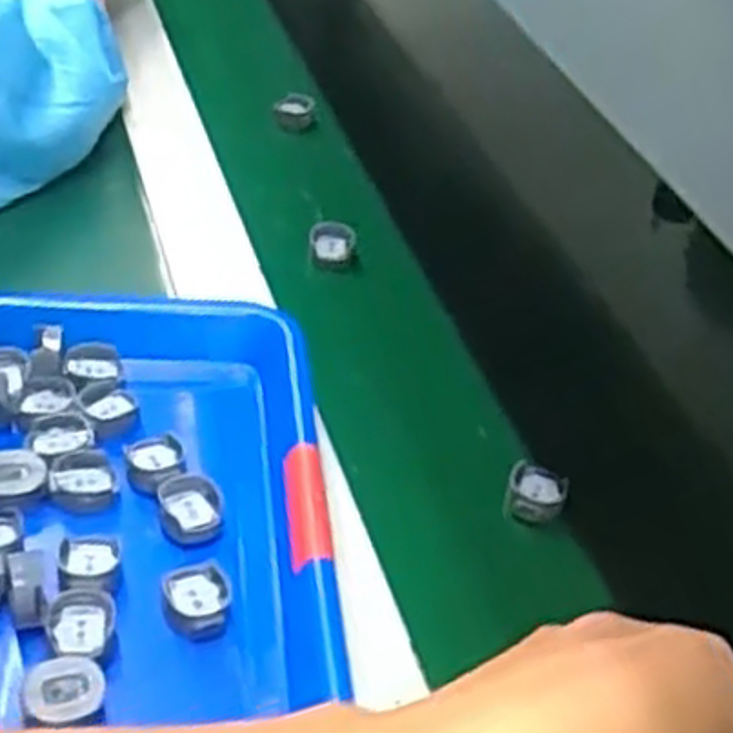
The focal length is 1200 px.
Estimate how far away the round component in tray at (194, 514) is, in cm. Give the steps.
Endpoints: (190, 473), (190, 547)
Real size ≈ 3.1 cm
Size in the image = 547 - 473 = 74 px
Distance from the camera = focal length × real size / size in the image = 1200 × 3.1 / 74 = 50.3 cm
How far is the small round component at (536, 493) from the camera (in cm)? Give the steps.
Endpoints: (531, 462), (531, 526)
Real size ≈ 2.9 cm
Size in the image = 526 - 462 = 64 px
Distance from the camera = focal length × real size / size in the image = 1200 × 2.9 / 64 = 54.4 cm
